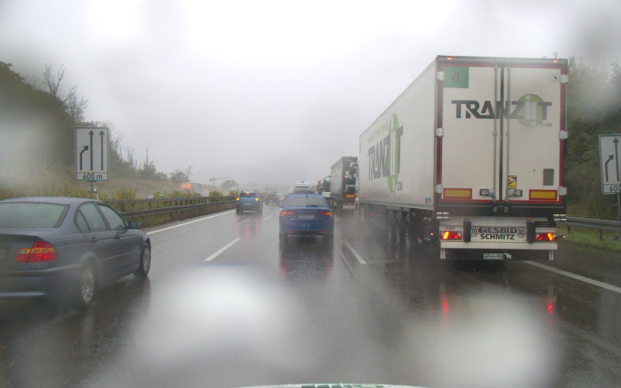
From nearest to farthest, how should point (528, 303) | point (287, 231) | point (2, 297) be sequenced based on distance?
point (2, 297), point (528, 303), point (287, 231)

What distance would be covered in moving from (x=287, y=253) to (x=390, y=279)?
625cm

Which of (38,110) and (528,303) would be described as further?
(38,110)

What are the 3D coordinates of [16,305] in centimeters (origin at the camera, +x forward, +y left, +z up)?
(554, 317, -116)

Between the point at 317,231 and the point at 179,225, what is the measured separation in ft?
34.9

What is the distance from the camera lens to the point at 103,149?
20.3 metres

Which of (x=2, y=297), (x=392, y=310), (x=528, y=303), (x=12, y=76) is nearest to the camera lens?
(x=2, y=297)

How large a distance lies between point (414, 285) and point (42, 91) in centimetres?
1614

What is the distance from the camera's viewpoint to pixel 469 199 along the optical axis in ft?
32.9

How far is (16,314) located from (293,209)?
10.5m

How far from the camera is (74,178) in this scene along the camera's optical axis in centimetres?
2013

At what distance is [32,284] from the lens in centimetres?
559

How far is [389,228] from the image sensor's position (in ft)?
33.2

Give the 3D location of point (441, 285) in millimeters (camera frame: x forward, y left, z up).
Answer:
(9969, -2393, -1733)

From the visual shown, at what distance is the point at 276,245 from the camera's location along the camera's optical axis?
51.2ft

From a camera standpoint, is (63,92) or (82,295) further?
(63,92)

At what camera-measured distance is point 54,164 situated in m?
19.8

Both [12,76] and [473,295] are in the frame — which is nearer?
[473,295]

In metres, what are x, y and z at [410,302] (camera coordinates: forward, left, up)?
(10.05, -1.83, -2.04)

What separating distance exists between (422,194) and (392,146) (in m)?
1.06

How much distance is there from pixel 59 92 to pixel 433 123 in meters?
15.5

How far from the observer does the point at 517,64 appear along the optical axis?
397 inches

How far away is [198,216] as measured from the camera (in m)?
33.6
